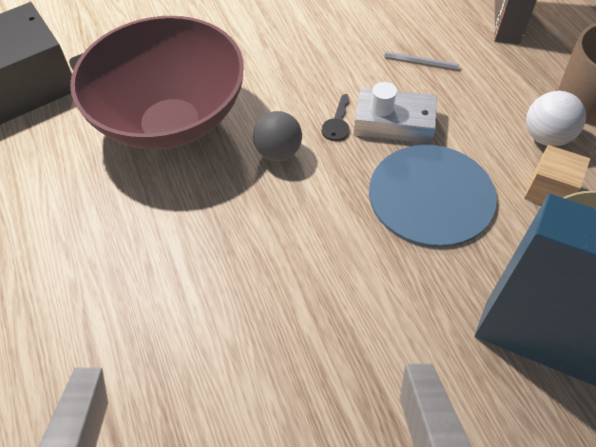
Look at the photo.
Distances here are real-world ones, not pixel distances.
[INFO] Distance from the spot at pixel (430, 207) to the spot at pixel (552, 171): 0.090 m
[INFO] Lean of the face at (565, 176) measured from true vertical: 90 degrees
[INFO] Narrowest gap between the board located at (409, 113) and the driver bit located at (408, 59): 0.054 m
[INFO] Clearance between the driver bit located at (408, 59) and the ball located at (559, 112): 0.081 m
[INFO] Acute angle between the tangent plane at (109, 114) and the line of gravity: 43 degrees
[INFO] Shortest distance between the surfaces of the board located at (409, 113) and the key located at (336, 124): 0.004 m
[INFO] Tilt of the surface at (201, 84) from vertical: 48 degrees
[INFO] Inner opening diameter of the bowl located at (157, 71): 0.132 m
